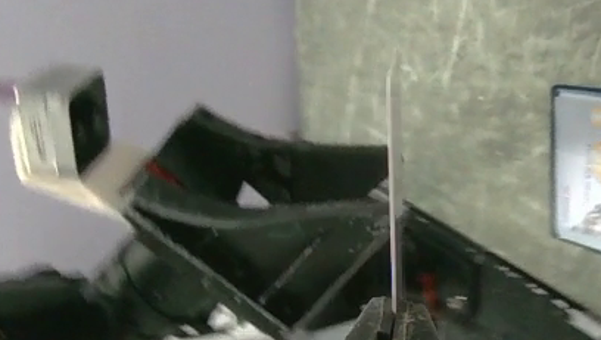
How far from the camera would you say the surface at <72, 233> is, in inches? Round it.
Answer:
I'd say 30 in.
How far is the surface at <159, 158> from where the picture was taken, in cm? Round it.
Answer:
It's roughly 35 cm from the lens.
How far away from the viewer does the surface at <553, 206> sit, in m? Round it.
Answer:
It's roughly 0.40 m from the lens.
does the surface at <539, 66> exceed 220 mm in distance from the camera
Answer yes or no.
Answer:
Yes.
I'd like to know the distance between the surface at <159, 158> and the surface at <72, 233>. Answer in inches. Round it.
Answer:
approx 18 in
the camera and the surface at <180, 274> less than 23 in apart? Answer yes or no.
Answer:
Yes.
